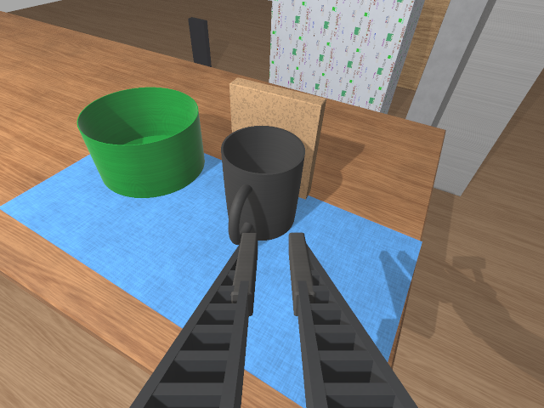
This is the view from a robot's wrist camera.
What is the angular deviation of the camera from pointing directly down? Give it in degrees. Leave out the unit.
45
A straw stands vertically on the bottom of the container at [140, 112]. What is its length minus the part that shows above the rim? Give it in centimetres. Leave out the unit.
7.4
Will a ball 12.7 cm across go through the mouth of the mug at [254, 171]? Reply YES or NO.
NO
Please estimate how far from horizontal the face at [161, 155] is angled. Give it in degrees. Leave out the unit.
90
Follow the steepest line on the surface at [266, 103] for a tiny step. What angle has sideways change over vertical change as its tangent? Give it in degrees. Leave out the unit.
0
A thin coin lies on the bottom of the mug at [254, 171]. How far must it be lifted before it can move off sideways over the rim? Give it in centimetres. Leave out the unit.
9.1
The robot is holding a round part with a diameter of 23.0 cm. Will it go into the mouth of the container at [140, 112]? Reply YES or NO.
NO
